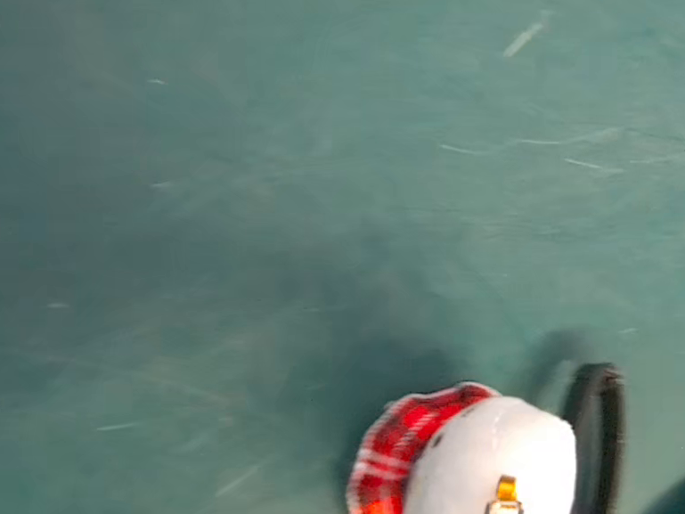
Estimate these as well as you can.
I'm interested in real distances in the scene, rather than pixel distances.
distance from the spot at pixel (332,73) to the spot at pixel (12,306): 11.0cm
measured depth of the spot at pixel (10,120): 18.6cm
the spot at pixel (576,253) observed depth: 22.4cm
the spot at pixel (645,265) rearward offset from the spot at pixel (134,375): 4.9cm
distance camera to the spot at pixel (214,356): 18.7cm
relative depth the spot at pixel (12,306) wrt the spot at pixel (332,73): -3.2cm
